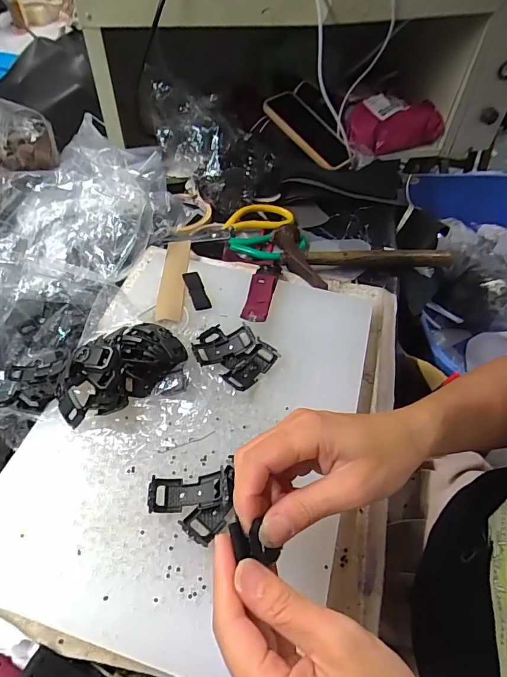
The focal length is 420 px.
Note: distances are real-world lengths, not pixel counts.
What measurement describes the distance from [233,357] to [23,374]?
19.5 cm

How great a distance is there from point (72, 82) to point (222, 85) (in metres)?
0.274

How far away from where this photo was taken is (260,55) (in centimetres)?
64.4

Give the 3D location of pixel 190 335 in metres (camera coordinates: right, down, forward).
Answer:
(-0.062, -0.003, 0.417)

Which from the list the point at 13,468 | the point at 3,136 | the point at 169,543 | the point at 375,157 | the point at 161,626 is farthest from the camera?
the point at 375,157

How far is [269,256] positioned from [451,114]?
0.438 m

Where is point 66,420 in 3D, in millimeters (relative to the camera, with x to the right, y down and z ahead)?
(-155, 68, 349)

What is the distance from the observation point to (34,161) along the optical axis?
53.0 cm

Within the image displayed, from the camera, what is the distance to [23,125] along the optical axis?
1.613 ft

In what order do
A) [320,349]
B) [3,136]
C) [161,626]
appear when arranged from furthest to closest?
[3,136] > [320,349] > [161,626]

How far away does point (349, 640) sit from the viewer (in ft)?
0.607

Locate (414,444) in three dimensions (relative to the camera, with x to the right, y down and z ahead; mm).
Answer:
(97, 63, 252)

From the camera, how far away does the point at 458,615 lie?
0.322 meters

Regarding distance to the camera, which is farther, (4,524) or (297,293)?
(297,293)

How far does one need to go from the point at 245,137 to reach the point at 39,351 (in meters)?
0.477

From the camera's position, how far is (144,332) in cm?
38.4

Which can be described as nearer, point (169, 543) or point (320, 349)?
point (169, 543)

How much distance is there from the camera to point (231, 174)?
608 mm

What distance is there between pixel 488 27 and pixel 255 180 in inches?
15.46

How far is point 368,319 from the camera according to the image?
460 mm

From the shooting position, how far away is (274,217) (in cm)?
61.0

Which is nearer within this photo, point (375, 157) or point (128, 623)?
point (128, 623)

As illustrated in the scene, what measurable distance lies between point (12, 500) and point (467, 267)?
32.83 inches
